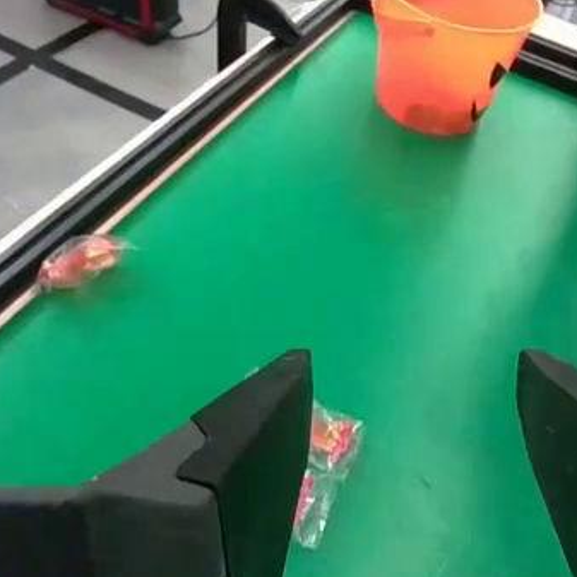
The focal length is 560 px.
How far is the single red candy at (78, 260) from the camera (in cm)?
35.2
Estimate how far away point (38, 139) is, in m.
1.615
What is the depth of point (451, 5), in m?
0.538
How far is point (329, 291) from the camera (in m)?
0.396
